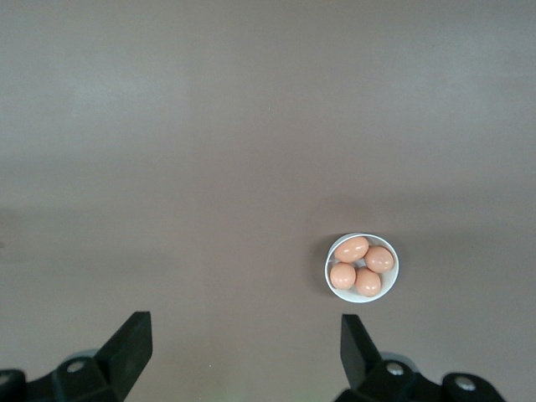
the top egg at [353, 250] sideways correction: Right: 0.147 m.
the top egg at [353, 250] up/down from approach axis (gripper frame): Down: 0.058 m.
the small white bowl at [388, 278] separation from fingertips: 0.421 m.
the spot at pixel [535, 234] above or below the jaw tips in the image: Above.
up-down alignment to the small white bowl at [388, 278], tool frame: Down: 0.106 m.
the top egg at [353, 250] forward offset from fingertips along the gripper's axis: 0.348 m.
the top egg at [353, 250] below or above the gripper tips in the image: Above.
